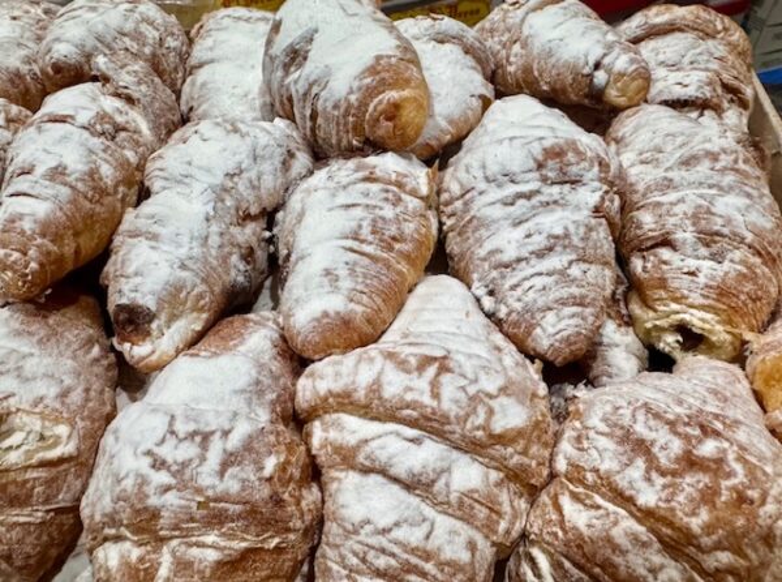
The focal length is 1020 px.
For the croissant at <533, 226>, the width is 3.1 inches.
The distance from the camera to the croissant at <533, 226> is 18.3 inches.
